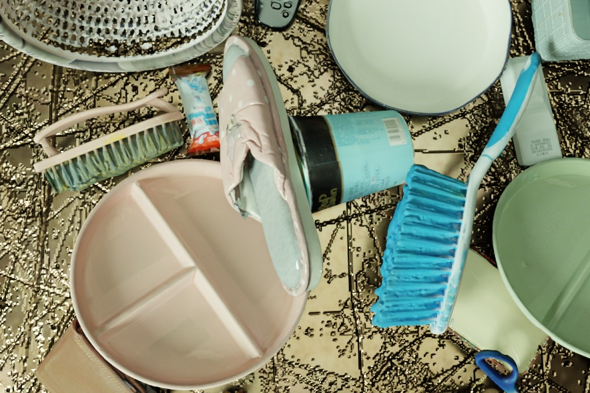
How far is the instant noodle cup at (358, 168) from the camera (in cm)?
63.9
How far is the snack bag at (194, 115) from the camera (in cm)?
66.2
